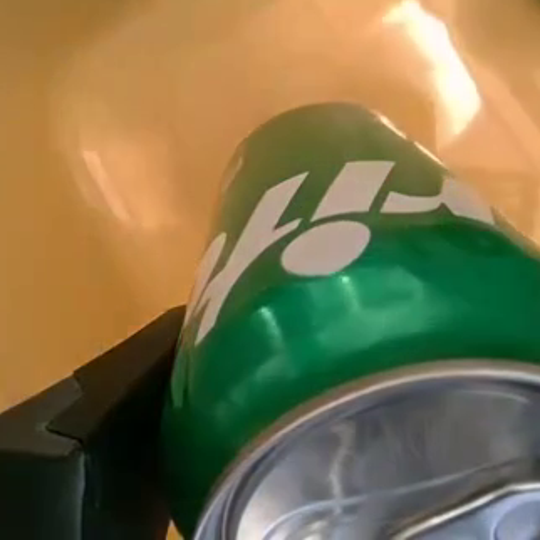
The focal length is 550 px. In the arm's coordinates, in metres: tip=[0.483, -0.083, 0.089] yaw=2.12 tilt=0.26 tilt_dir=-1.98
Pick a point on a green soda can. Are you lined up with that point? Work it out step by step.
Green soda can: at (399, 374)
Spot straight below the gripper: (363, 333)
Error right in the image ≈ 0.007 m
Error up in the image ≈ 0.008 m, after correcting for the viewing angle (in raw pixels, the point is below the landing spot)
Image right, in the arm's axes = (cos(yaw), sin(yaw)) = (cos(2.12), sin(2.12)) = (-0.522, 0.853)
Image up, in the arm's axes = (-sin(yaw), cos(yaw)) = (-0.853, -0.522)
Move = error right × image right + error up × image up = 0.007 × (-0.522, 0.853) + 0.008 × (-0.853, -0.522) = (-0.010, 0.002) m
Target = tip + move = (0.483, -0.083) + (-0.010, 0.002) = (0.473, -0.081) m
Length of the move = √((-0.010)² + 0.002²) = 0.010 m
Lined up (within 0.02 m)? 0.010 < 0.02, so yes
